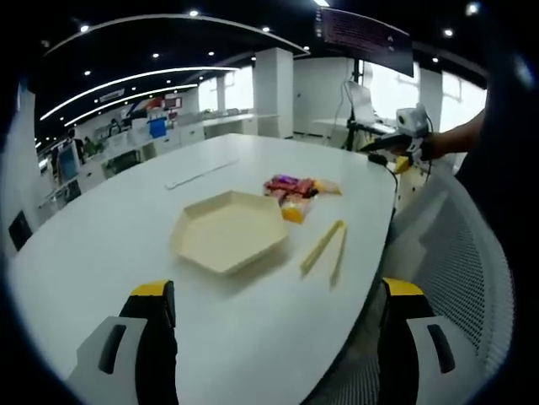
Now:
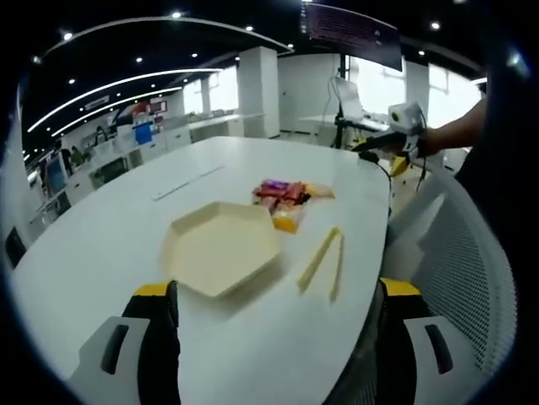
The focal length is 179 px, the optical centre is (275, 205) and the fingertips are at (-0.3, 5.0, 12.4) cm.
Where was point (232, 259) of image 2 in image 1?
[240, 242]
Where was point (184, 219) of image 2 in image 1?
[197, 205]
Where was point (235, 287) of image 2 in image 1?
[242, 264]
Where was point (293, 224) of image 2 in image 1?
[300, 215]
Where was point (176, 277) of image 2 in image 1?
[186, 254]
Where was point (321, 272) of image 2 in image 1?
[323, 259]
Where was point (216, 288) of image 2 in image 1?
[223, 265]
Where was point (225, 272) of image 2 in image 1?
[233, 252]
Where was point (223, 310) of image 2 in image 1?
[229, 288]
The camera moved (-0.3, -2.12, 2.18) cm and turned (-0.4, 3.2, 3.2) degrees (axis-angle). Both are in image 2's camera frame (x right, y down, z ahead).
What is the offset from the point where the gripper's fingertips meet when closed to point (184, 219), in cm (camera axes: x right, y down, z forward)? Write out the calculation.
Match in image 1: (197, 205)
Lens distortion: too large to triangulate
Depth ≈ 32.2 cm
Right of the camera ≈ -18.3 cm
Down from the camera ≈ 2.8 cm
Offset = (right, down, depth) − fingertips = (-18.3, 2.8, 32.2) − (-0.3, 5.0, 12.4) = (-18.0, -2.2, 19.8) cm
Would the fingertips close on that exact spot? no
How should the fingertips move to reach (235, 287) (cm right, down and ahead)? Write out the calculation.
Match in image 1: (242, 264)
Lens distortion: too large to triangulate
Depth ≈ 21.1 cm
Right of the camera ≈ -5.2 cm
Down from the camera ≈ 10.6 cm
Offset = (right, down, depth) − fingertips = (-5.2, 10.6, 21.1) − (-0.3, 5.0, 12.4) = (-4.9, 5.6, 8.7) cm
Would the fingertips close on that exact spot? no
